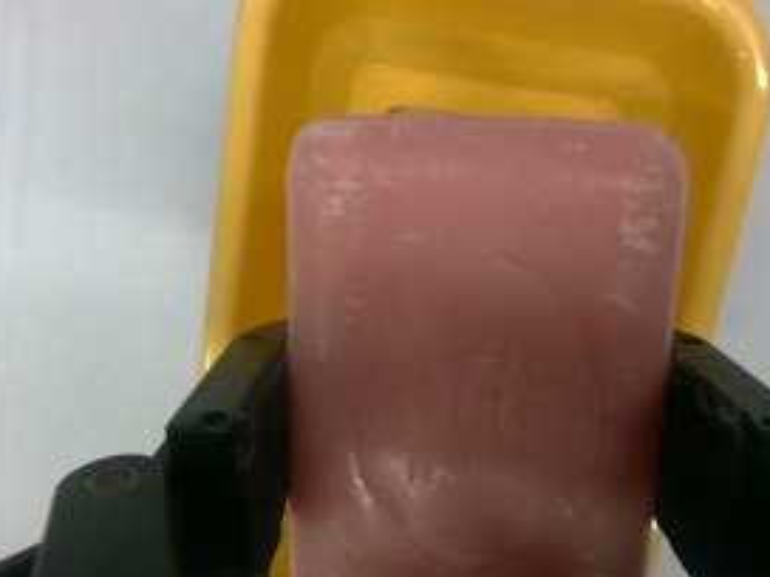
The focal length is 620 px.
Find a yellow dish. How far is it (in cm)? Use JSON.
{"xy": [658, 63], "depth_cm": 11.6}
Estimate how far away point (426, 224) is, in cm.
6.7
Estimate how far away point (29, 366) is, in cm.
15.6
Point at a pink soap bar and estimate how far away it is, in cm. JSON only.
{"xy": [488, 230], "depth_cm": 6.8}
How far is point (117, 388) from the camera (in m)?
0.156
